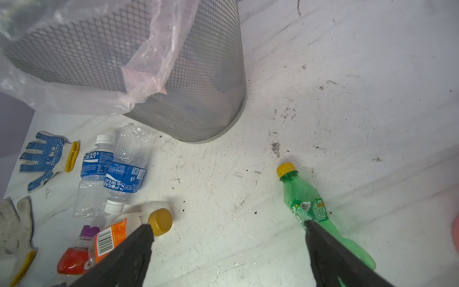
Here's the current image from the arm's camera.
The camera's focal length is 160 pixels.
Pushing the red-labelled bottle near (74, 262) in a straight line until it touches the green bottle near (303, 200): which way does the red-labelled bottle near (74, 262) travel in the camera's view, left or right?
right

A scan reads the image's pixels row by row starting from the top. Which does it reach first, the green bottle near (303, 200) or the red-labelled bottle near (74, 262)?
the green bottle

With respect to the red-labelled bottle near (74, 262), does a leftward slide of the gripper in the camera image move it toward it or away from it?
toward it

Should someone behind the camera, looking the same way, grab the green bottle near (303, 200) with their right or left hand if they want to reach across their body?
left

